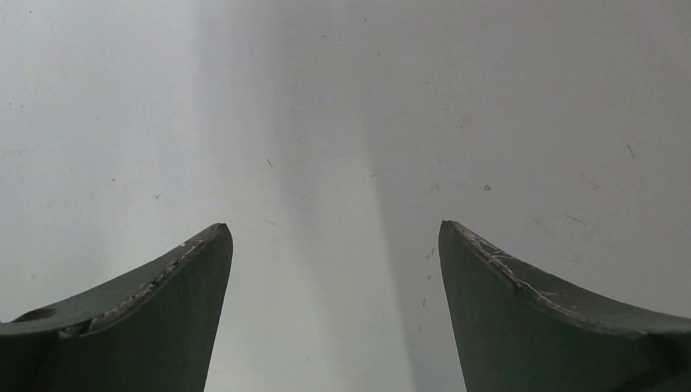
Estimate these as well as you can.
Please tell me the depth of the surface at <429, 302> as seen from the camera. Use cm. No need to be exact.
26cm.

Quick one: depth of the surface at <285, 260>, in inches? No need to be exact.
11in.

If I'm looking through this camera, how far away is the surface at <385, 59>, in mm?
319mm.

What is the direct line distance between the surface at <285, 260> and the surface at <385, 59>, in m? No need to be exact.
0.17m.

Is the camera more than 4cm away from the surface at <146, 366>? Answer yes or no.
Yes.

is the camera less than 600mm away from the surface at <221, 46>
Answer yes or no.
Yes.

